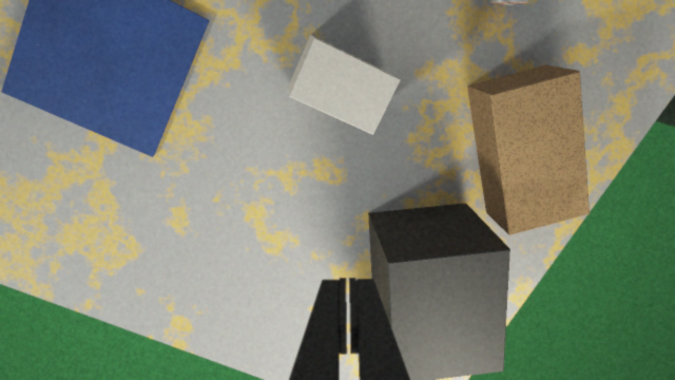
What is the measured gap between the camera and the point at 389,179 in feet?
1.27

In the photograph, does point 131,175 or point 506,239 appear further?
point 506,239

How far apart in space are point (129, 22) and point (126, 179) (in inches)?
4.54

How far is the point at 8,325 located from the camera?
133.3 centimetres

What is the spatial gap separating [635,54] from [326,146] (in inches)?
9.79

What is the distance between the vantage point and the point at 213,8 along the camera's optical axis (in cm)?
33.3

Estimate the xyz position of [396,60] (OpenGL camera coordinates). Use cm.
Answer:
(4.3, 9.6, -35.6)

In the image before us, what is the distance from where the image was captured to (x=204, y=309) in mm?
410

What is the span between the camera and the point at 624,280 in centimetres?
146.9

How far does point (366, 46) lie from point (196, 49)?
0.396 ft

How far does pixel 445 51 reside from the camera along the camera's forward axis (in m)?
0.36

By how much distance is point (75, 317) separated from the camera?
4.407 ft

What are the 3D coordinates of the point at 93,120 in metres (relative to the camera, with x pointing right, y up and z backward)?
(-0.176, 0.050, -0.345)

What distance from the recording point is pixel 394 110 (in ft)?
1.21

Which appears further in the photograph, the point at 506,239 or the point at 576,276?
the point at 576,276

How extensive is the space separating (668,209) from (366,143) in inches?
54.91

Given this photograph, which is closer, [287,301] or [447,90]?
[447,90]
